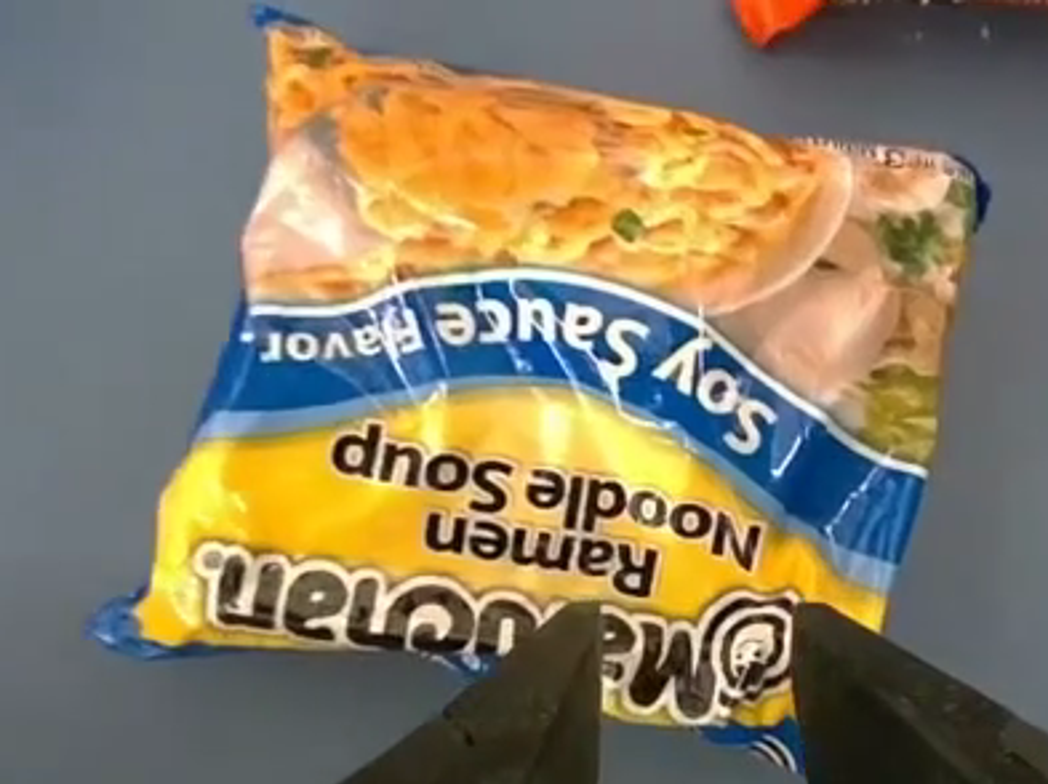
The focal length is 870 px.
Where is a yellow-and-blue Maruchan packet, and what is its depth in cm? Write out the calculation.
Position in the image: (574, 390)
Edge pixels: (229, 338), (923, 485)
Size in the image = √((923 − 229)² + (485 − 338)²) = 709 px
True size ≈ 11.1 cm
Distance = focal length × true size / size in the image = 870 × 11.1 / 709 = 13.6 cm
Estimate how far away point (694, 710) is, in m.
0.135
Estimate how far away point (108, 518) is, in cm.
16.3
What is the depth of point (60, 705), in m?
0.159
